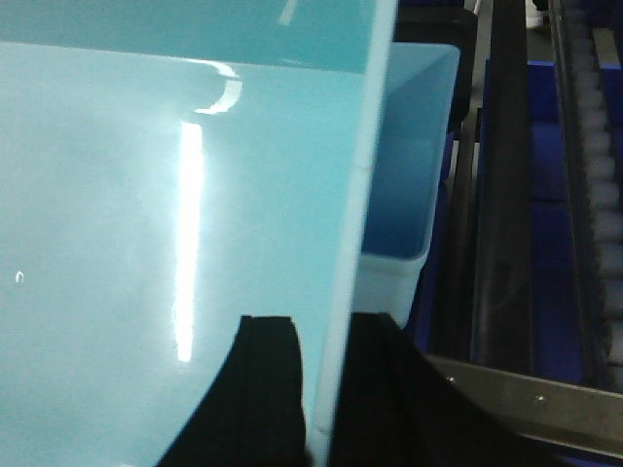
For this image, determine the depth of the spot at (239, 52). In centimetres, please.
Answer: 20.4
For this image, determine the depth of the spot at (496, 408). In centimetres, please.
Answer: 31.7
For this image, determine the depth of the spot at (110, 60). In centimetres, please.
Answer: 22.6
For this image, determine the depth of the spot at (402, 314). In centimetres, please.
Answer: 35.4
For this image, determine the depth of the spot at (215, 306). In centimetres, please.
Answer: 19.2
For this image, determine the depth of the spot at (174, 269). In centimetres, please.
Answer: 19.7
